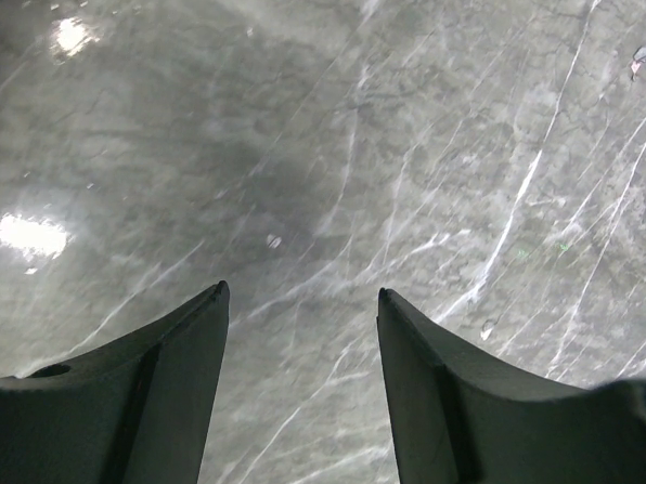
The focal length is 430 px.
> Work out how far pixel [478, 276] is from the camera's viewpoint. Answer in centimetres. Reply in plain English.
From where the picture was taken, pixel [478, 276] is about 27.4 centimetres away.
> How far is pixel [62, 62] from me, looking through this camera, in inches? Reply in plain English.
The distance between the lens and pixel [62, 62] is 6.0 inches.
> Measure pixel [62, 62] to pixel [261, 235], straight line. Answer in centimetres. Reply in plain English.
From pixel [62, 62] to pixel [261, 235] it is 10.5 centimetres.
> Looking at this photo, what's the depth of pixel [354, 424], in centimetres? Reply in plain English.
Pixel [354, 424] is at a depth of 27.7 centimetres.
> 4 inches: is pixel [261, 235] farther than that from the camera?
Yes
